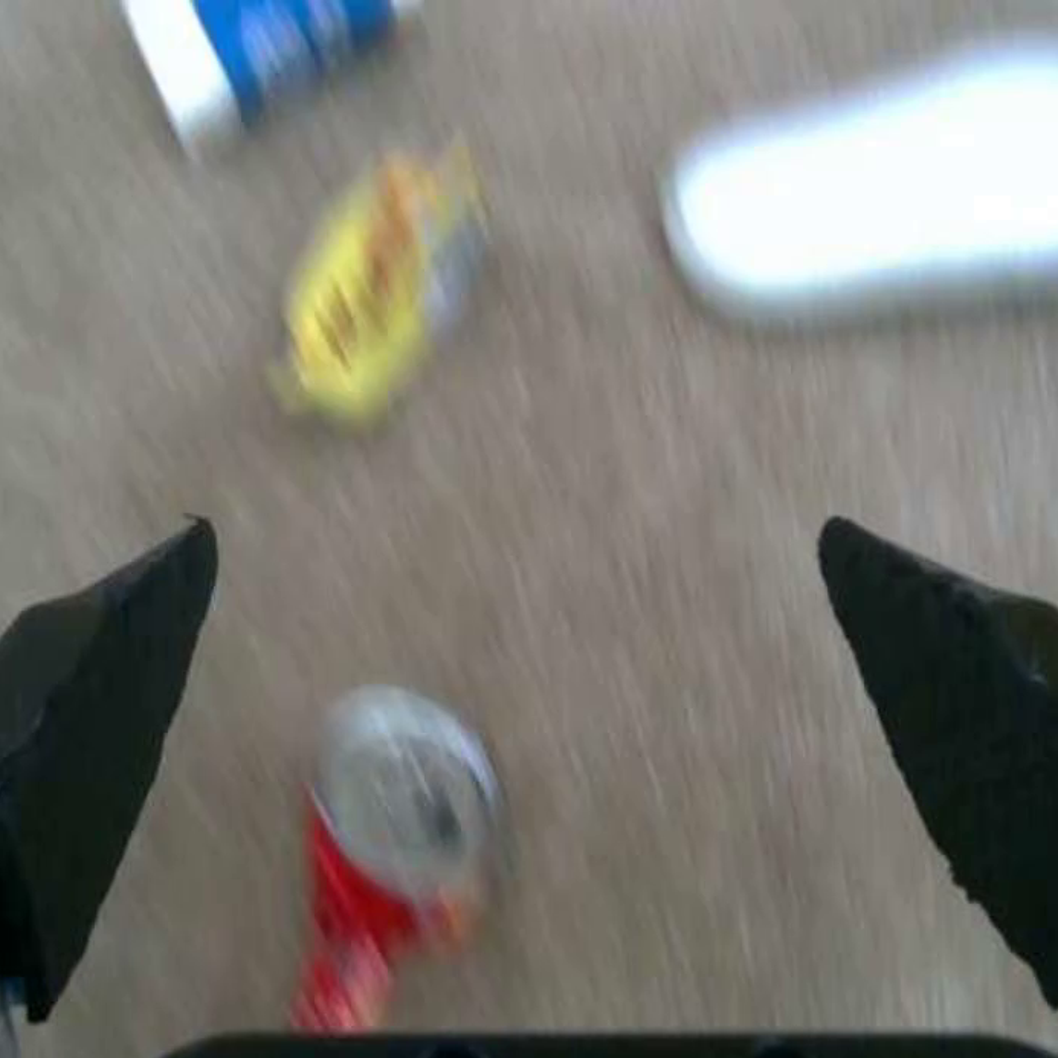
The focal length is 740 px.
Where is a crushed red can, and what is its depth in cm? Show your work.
Pixel: (402, 799)
Edges: (310, 856), (492, 870)
Span in pixels = sqrt((492 - 310)^2 + (870 - 856)^2) = 183 px
Physical span ≈ 6.3 cm
Distance from the camera = focal length * physical span / span in pixels = 740 * 6.3 / 183 = 25.5 cm
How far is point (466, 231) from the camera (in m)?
0.353
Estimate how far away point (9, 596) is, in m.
0.278
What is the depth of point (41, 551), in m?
0.285
